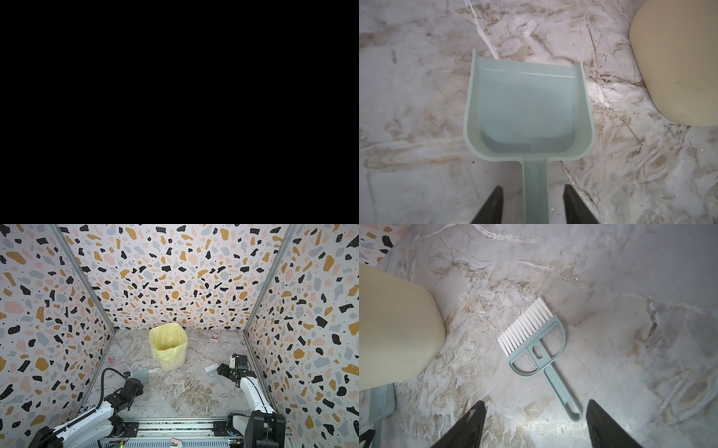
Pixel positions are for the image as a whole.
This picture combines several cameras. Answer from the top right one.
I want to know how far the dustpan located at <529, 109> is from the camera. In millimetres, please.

148

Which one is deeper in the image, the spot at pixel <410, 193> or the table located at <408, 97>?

table located at <408, 97>

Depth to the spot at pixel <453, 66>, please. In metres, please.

0.148

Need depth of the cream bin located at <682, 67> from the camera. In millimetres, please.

145

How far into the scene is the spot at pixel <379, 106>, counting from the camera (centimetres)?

12.1

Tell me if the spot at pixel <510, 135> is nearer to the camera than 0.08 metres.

nope

